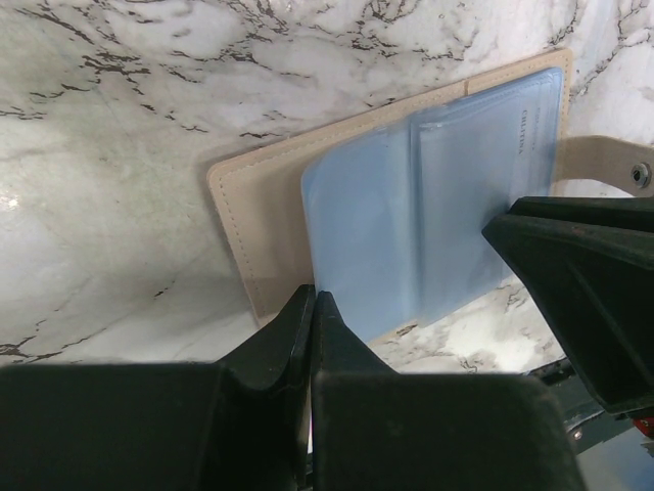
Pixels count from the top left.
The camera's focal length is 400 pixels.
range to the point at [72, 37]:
97 millimetres
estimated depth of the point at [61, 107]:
102 millimetres
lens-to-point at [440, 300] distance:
190 millimetres
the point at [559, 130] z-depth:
180 millimetres
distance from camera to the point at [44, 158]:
105 millimetres
